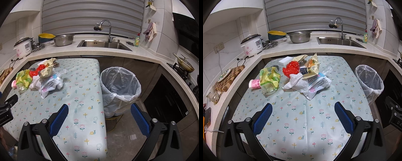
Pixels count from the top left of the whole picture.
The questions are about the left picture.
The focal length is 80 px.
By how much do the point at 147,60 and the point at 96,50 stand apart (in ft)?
1.771

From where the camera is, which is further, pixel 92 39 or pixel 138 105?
pixel 138 105

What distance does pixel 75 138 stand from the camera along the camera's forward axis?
0.188 m

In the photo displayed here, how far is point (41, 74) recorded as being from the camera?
0.832ft

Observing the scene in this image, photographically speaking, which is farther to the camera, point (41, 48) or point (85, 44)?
point (85, 44)

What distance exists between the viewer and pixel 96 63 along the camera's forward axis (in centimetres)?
54.8

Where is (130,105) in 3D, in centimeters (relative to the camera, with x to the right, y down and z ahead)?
(17.8, 13.0, 40.9)

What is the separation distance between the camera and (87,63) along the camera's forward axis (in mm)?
545

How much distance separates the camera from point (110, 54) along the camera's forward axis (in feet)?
2.050

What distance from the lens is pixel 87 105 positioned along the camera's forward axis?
287 mm

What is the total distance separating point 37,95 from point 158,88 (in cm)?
116.1

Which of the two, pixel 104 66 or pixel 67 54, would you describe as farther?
pixel 104 66

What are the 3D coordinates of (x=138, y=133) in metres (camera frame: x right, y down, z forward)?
(0.519, 0.693, 0.788)

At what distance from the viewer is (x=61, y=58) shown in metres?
0.599

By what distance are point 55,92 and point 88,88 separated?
160mm

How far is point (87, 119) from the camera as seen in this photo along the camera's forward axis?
0.804 ft

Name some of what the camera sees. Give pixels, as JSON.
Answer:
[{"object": "clear bag", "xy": [119, 89]}, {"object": "pan", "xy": [185, 64]}]

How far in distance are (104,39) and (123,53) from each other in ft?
1.901
